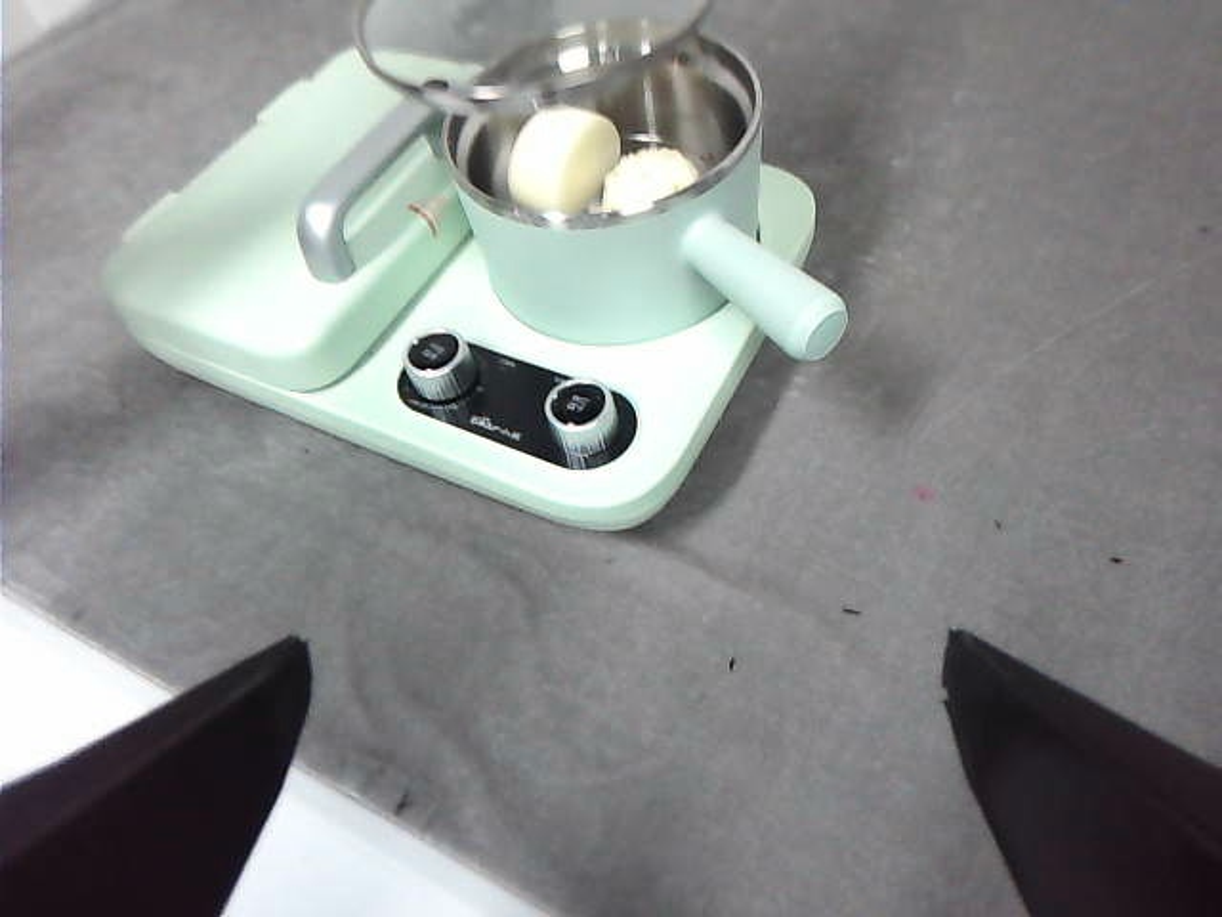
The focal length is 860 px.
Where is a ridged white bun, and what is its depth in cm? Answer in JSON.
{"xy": [646, 182], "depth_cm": 42.9}
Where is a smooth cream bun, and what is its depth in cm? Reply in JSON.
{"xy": [562, 157], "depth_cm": 43.6}
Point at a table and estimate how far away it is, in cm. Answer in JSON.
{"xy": [915, 574], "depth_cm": 41.3}
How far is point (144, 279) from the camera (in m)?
0.473
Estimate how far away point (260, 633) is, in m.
0.440
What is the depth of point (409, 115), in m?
0.464
